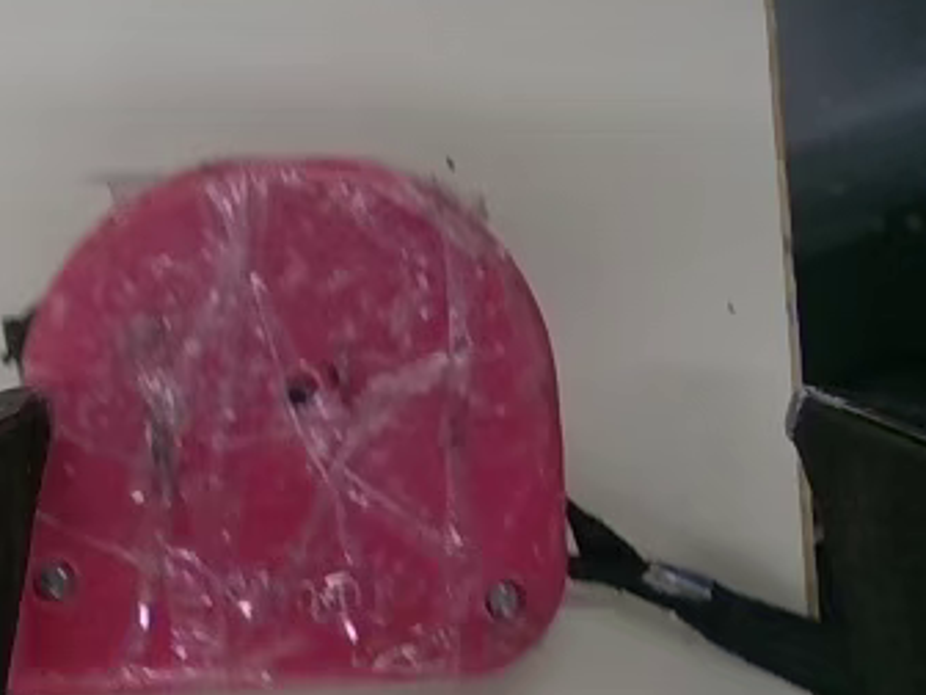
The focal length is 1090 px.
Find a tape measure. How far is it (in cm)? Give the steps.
Location: (287, 426)
Endpoints: (265, 161), (291, 684)
Apparent size = sqrt((291 - 265)^2 + (684 - 161)^2) = 524 px
Actual size ≈ 4.9 cm
Distance = focal length * actual size / apparent size = 1090 * 4.9 / 524 = 10.2 cm
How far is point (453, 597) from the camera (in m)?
0.099
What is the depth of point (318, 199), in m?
0.105
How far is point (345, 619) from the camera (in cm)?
9.9
